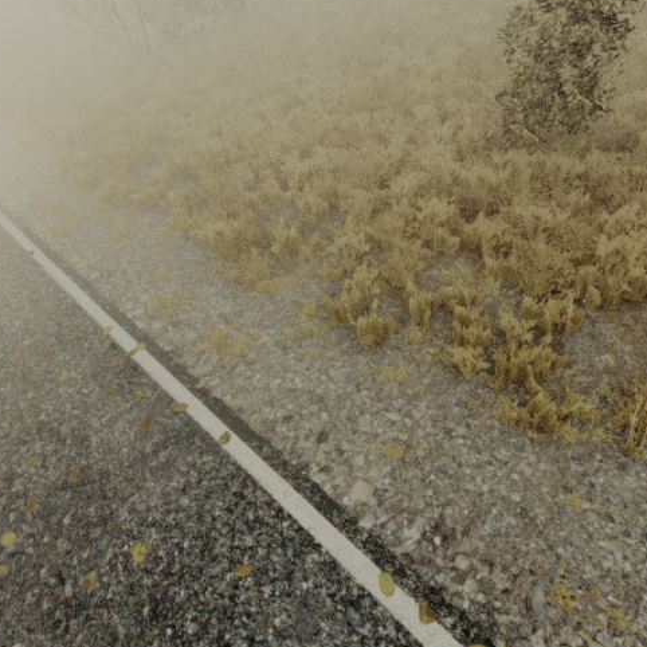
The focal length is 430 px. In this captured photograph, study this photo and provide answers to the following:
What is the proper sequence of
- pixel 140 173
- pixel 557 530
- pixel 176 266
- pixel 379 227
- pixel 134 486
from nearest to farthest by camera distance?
1. pixel 557 530
2. pixel 134 486
3. pixel 379 227
4. pixel 176 266
5. pixel 140 173

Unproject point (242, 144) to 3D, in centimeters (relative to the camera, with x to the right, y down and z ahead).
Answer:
(-179, -394, 914)

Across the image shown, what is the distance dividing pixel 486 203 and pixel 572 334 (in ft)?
8.56

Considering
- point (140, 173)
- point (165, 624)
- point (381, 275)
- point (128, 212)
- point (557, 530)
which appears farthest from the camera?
point (140, 173)

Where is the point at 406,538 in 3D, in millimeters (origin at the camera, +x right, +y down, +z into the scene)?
(644, 1698, 3538)

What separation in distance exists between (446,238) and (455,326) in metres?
1.71

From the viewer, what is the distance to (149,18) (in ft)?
47.8

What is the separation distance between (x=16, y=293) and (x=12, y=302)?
232 millimetres

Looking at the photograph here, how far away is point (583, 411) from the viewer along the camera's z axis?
391 centimetres

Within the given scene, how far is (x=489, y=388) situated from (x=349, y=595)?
87.8 inches

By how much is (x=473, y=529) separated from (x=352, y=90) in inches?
327

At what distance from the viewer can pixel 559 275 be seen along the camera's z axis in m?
4.87

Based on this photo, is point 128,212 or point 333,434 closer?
point 333,434

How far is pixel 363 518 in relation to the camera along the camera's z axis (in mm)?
3669

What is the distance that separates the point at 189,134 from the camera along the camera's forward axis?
8.97 meters

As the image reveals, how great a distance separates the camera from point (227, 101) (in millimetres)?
10415

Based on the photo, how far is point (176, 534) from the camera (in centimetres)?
365

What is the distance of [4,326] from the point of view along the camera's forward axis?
5.93 m

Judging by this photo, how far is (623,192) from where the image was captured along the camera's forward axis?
536 cm

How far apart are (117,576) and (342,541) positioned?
72.4 inches

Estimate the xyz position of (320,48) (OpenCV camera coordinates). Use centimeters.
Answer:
(-12, -837, 1267)

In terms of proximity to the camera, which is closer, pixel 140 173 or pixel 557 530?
pixel 557 530

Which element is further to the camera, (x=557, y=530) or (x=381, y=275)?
(x=381, y=275)
